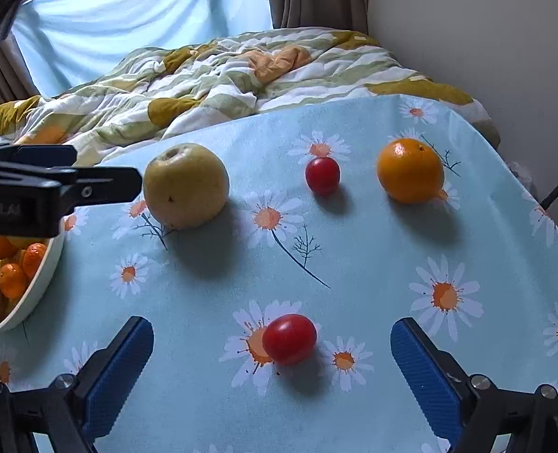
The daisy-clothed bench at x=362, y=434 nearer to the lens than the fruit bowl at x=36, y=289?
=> Yes
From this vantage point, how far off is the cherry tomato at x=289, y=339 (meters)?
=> 0.155
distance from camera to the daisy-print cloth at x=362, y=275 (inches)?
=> 7.9
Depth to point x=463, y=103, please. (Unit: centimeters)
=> 44.3
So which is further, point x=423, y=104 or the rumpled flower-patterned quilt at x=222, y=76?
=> rumpled flower-patterned quilt at x=222, y=76
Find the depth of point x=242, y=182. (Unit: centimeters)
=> 26.5
